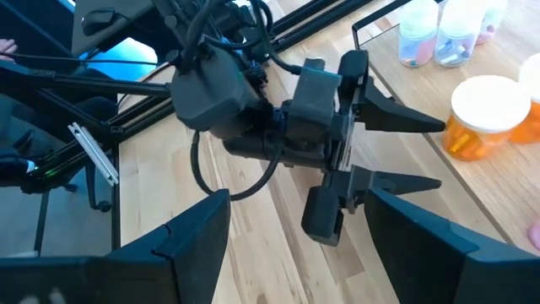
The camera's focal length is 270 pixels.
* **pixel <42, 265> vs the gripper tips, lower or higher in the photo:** Lower.
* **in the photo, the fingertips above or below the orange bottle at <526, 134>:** Below.
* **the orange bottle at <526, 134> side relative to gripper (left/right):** Right.
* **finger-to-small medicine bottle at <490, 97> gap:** 17.5cm.
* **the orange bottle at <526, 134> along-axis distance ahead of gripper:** 12.2cm.
